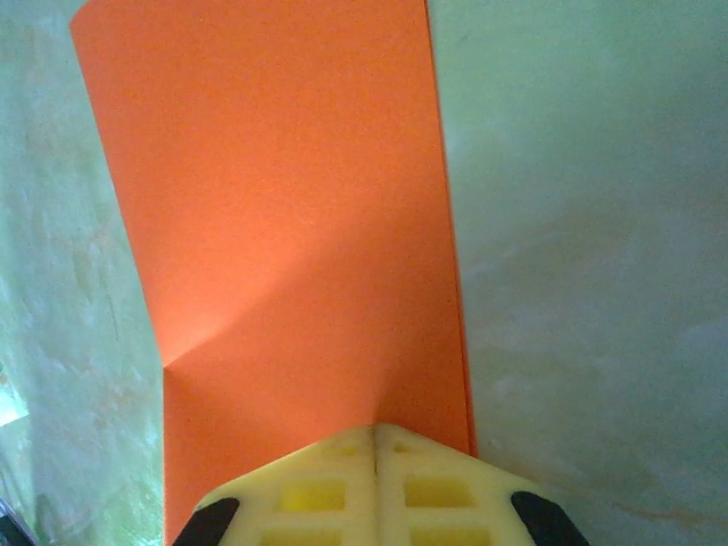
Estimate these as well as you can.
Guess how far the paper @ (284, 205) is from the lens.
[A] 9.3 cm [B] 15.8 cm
[A] 9.3 cm
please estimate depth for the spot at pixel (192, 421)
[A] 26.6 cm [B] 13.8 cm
[B] 13.8 cm
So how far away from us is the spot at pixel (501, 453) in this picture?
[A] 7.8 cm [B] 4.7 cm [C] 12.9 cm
[A] 7.8 cm
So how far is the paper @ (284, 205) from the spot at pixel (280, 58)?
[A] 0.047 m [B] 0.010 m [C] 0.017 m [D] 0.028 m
[D] 0.028 m
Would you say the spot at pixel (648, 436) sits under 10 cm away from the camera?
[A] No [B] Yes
[B] Yes
